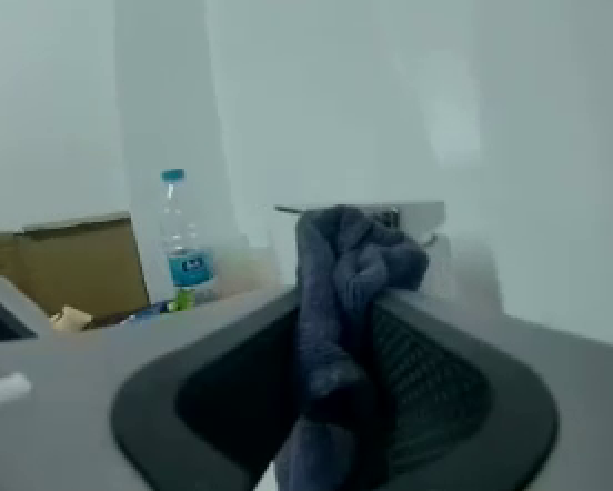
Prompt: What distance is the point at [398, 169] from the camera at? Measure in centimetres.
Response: approx. 27.8 cm

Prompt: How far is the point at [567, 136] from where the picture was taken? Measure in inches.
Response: approx. 6.0 in

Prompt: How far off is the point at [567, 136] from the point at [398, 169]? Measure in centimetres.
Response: approx. 14.4 cm

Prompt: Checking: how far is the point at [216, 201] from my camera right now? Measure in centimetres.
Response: approx. 65.0 cm

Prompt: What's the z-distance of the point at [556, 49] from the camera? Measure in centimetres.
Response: approx. 13.7 cm

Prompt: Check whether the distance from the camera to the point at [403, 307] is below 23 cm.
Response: yep

